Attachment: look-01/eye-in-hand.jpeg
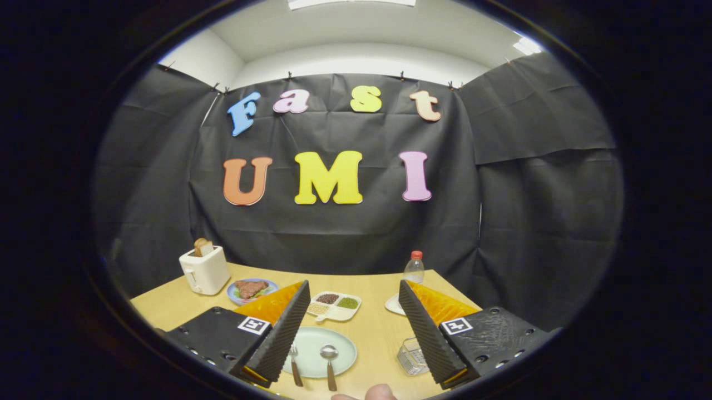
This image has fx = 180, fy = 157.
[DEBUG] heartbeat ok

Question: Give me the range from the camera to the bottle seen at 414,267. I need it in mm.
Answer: 445 millimeters

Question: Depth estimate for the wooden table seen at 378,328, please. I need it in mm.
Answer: 364 millimeters

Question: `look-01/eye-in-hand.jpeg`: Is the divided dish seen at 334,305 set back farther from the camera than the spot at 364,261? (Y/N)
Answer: N

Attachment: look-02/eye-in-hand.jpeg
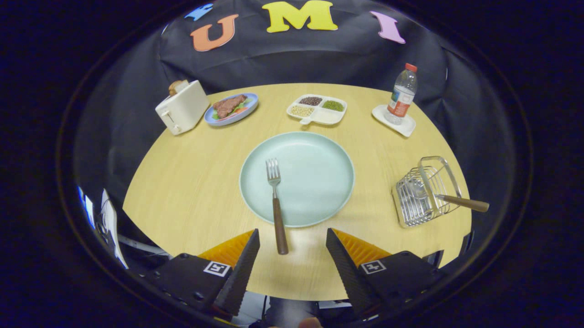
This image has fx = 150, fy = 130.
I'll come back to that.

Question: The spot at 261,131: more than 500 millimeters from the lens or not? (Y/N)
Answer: N

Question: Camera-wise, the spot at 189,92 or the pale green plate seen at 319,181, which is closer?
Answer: the pale green plate seen at 319,181

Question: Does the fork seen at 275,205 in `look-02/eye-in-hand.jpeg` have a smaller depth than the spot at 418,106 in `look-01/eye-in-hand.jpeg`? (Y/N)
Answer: Y

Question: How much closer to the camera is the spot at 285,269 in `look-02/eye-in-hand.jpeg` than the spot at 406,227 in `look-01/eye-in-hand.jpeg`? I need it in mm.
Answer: 757 millimeters

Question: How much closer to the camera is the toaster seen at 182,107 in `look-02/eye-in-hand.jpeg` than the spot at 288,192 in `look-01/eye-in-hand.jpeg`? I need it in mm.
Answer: 548 millimeters

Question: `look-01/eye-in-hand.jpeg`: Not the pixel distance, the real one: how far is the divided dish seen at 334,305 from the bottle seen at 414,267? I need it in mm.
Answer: 283 millimeters

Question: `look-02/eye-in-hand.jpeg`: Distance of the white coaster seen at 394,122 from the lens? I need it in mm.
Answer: 341 millimeters

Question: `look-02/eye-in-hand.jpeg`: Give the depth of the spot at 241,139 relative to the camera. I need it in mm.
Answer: 354 millimeters

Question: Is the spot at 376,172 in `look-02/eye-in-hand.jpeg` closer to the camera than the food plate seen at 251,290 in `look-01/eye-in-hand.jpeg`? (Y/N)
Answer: Y

